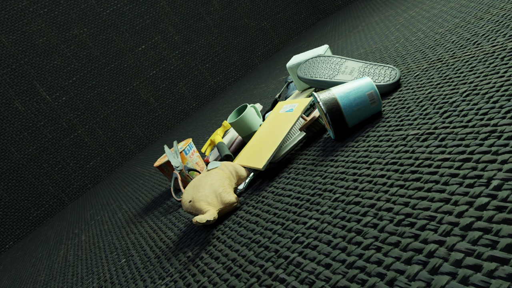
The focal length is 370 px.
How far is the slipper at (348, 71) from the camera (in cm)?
92.2
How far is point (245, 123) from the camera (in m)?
1.094
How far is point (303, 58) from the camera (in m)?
1.006
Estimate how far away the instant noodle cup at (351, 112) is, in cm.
78.2
